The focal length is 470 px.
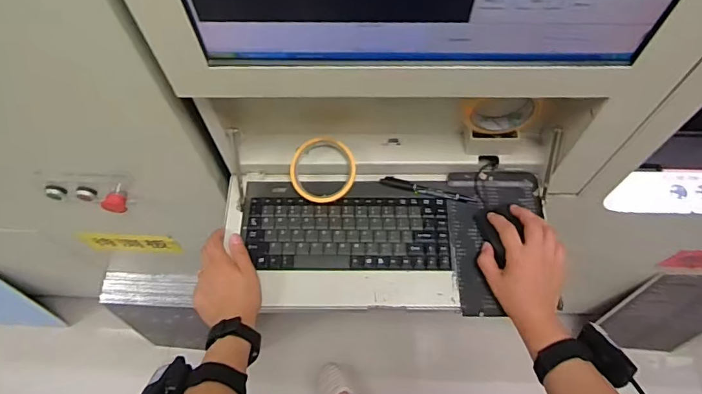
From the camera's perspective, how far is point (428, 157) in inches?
26.40

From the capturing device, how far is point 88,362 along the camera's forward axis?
1535mm

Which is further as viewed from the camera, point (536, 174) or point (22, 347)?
point (22, 347)

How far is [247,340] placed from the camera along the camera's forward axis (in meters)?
0.537

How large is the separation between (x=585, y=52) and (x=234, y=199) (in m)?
0.467

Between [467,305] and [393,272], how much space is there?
0.101 meters

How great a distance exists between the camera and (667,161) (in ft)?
3.129

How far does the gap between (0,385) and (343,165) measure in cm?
140.4

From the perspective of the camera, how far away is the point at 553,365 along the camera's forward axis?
49.3 cm

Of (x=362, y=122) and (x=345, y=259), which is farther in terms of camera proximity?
(x=362, y=122)

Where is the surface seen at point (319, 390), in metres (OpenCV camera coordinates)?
(-0.087, 0.536, 1.284)

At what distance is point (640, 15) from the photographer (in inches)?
16.07

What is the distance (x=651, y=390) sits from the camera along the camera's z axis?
141.5 centimetres

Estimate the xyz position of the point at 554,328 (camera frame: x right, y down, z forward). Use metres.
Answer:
(0.235, 0.152, 0.536)

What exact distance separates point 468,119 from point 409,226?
0.531 ft

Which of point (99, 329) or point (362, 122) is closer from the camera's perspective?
point (362, 122)

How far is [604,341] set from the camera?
0.513 m

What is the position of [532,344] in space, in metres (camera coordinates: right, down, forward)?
(0.208, 0.169, 0.530)

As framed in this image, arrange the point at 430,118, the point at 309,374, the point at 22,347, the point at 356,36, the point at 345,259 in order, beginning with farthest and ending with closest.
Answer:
1. the point at 22,347
2. the point at 309,374
3. the point at 430,118
4. the point at 345,259
5. the point at 356,36

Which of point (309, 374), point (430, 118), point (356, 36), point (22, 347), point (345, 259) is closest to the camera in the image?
point (356, 36)

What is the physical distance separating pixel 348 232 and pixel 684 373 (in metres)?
1.288

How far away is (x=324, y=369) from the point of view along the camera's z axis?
129.8 cm

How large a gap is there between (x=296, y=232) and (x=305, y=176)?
8.4 cm
